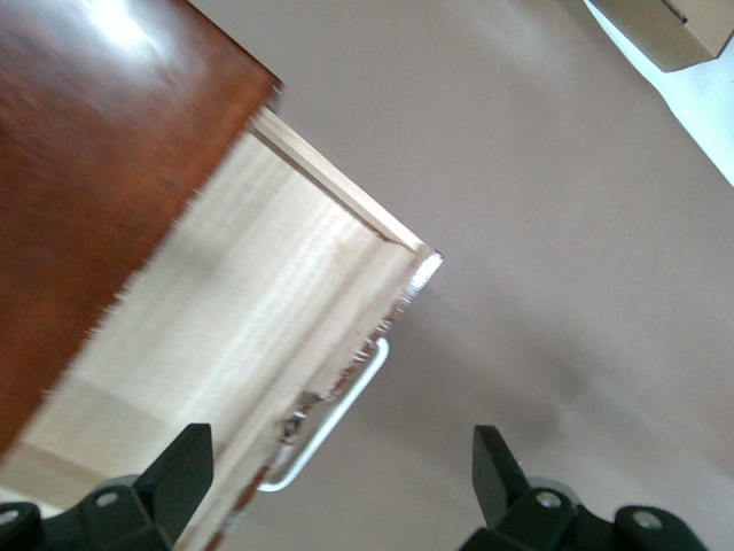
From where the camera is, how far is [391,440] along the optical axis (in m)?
0.552

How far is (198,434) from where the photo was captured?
140 mm

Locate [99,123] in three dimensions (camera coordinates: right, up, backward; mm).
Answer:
(-149, 86, -241)

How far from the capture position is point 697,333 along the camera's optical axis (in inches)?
24.99

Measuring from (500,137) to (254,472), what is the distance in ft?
1.428

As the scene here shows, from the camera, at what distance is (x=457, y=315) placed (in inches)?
21.49

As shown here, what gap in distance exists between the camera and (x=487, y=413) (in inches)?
22.78

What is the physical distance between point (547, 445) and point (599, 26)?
53.5 centimetres

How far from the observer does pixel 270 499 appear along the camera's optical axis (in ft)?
1.736

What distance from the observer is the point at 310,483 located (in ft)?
1.764

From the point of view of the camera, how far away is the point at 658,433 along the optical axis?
651mm

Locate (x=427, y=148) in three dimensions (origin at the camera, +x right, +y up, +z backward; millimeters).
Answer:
(64, 149, -502)

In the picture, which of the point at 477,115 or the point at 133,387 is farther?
the point at 477,115

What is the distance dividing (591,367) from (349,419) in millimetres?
338

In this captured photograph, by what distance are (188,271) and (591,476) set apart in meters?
0.616

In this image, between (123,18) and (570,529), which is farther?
(123,18)

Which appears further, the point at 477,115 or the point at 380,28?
the point at 477,115

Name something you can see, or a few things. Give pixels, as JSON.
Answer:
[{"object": "handle", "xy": [333, 414]}]
